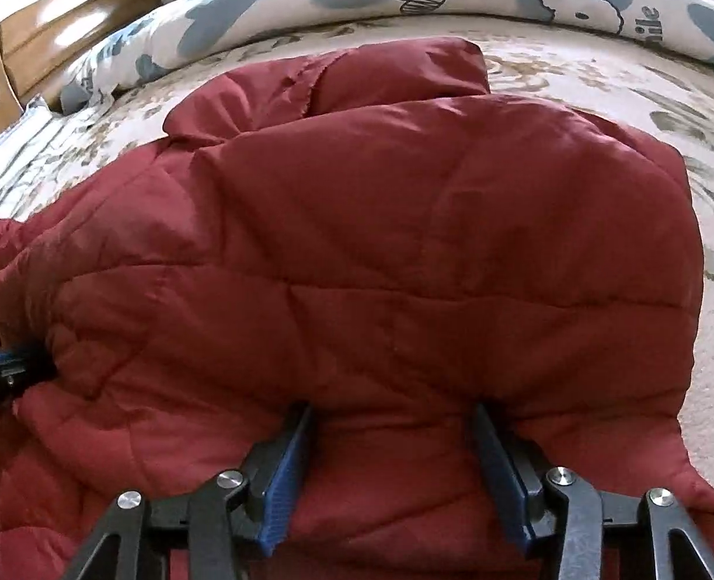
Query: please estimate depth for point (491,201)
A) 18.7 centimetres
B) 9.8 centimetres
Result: B) 9.8 centimetres
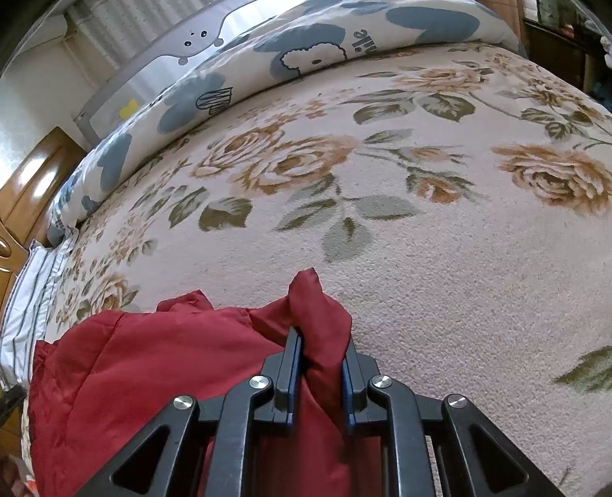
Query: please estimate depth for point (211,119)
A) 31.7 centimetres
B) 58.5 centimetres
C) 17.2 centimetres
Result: B) 58.5 centimetres
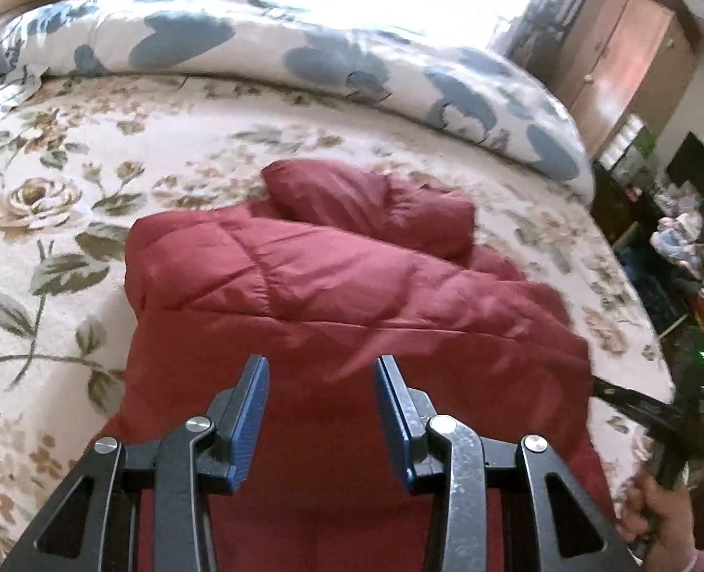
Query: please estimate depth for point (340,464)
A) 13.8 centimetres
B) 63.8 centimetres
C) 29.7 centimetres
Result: A) 13.8 centimetres
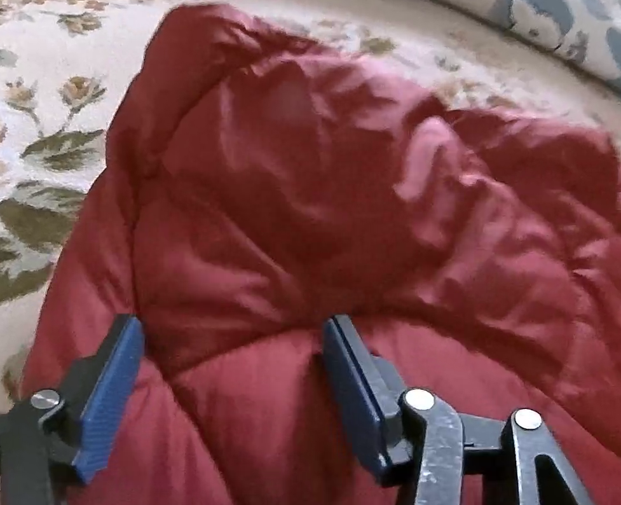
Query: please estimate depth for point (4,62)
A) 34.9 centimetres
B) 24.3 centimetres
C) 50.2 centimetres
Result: B) 24.3 centimetres
